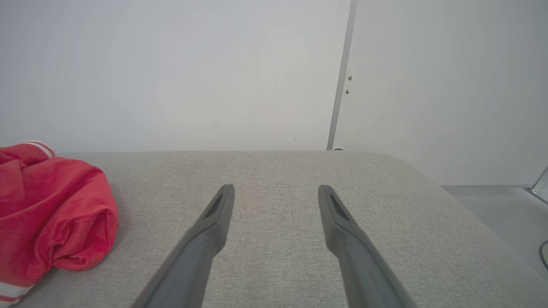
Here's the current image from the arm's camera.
Taking depth into account, what's the distance between the garment at x=52, y=214 and the pale wall at x=171, y=73 (cm)? Just the number. -> 40
In this photo, does the garment at x=52, y=214 lie less than 30 cm from the point the shot was taken from? Return a boolean. -> True
Which is nearer to us in this shot, the surface at x=349, y=113 or the pale wall at x=171, y=73? -> pale wall at x=171, y=73
